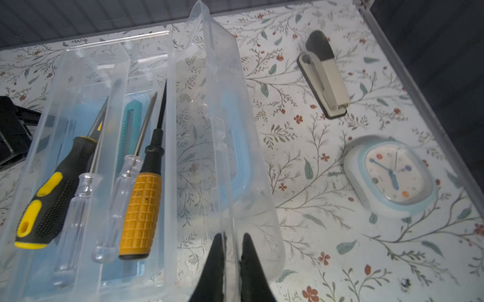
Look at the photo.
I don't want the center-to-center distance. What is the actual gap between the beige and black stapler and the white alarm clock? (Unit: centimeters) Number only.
6.6
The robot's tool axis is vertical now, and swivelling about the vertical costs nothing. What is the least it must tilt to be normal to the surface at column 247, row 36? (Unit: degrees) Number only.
0
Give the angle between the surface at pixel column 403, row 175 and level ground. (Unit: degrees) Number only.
1
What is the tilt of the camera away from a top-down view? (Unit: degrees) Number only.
22
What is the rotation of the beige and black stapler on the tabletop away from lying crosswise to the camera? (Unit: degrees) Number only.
74
